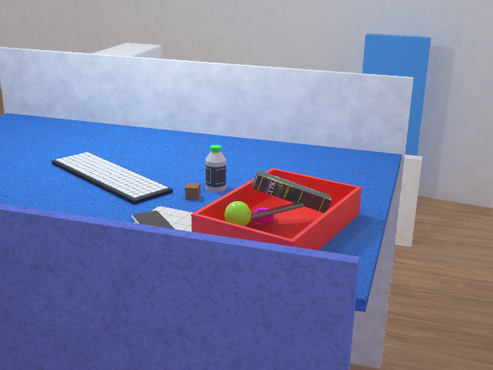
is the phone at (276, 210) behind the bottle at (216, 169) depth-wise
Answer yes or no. No
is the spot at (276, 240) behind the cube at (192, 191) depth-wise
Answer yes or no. No
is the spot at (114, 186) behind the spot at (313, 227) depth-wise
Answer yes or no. Yes
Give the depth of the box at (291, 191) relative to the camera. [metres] 1.56
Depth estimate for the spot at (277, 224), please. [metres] 1.58
